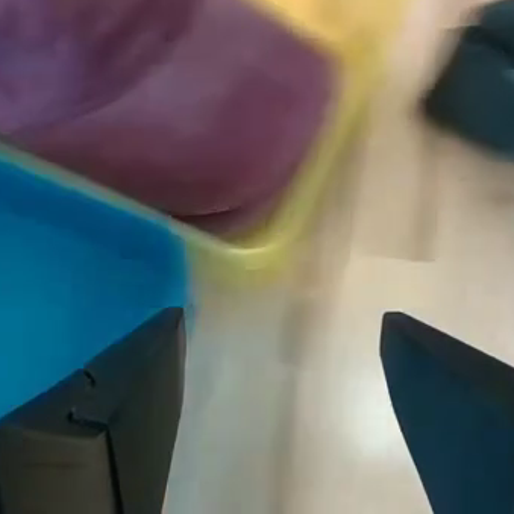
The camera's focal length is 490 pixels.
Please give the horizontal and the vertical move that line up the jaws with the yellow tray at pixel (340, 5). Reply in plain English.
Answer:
Shift 5.1 cm to the right and 9.4 cm up.
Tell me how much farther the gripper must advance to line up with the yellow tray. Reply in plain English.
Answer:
25.8 cm from the fingertips.
